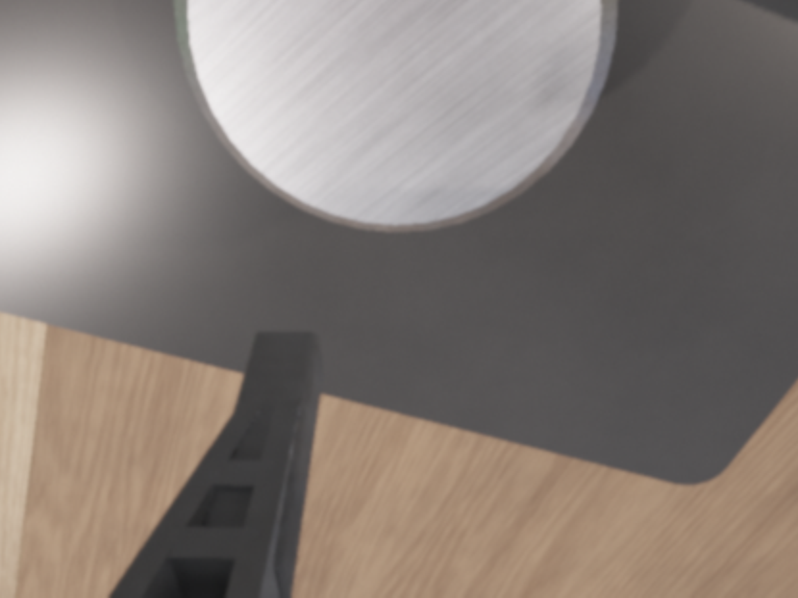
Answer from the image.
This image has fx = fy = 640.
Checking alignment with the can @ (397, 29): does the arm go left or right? Looks like left.
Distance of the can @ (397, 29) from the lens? I'd estimate 0.119 meters.
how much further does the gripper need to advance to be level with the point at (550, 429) 0.073 meters forward.
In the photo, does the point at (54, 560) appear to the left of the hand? yes
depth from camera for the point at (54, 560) 0.260 meters or so.
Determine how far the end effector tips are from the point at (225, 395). 0.155 meters in a straight line.
